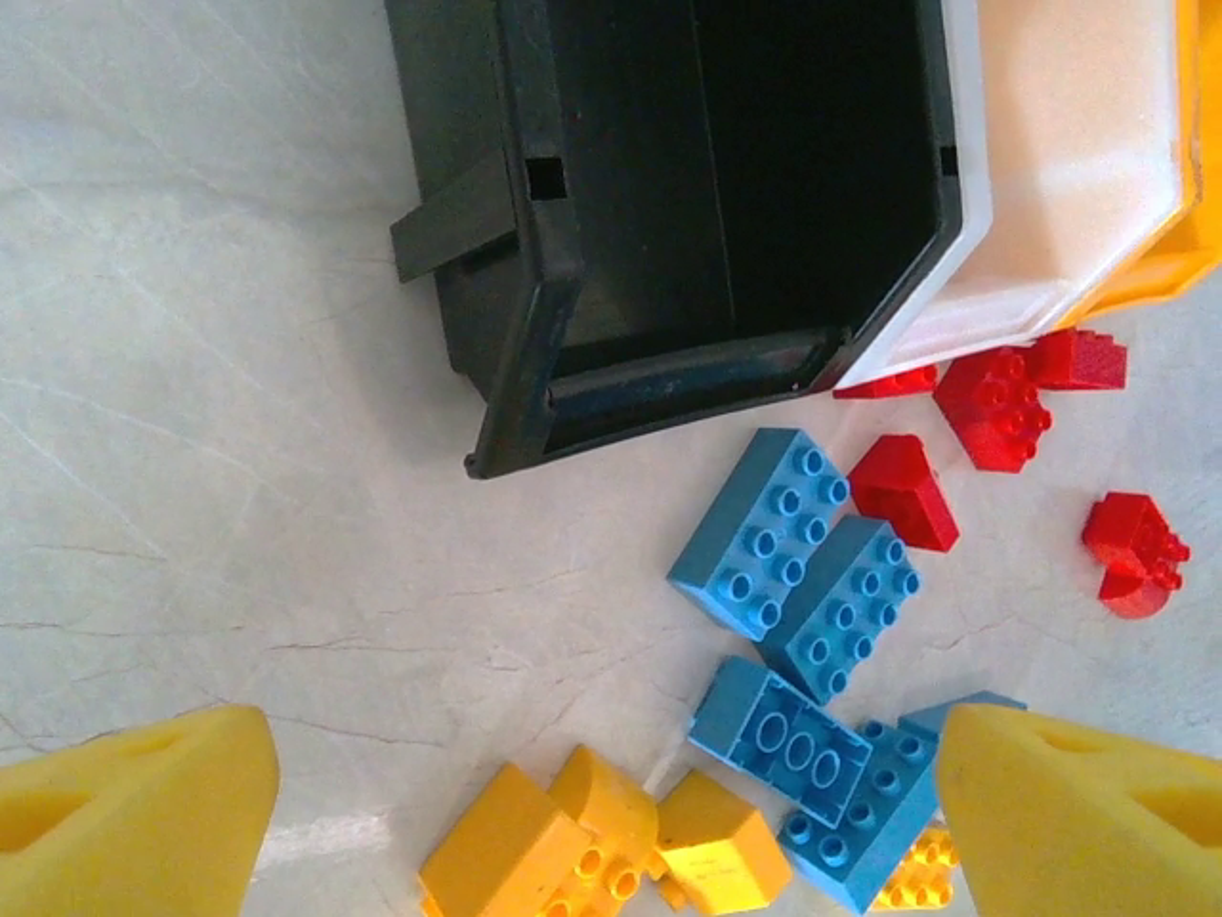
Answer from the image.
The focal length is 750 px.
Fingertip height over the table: 4.6 in
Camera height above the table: 7.6 in
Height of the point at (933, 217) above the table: 3.0 in
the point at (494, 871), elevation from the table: 1.0 in
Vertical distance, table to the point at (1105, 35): 2.4 in
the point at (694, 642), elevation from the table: 0.0 in
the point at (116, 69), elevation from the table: 0.0 in
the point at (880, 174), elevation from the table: 2.5 in
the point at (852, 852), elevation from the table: 1.1 in
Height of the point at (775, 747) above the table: 0.9 in
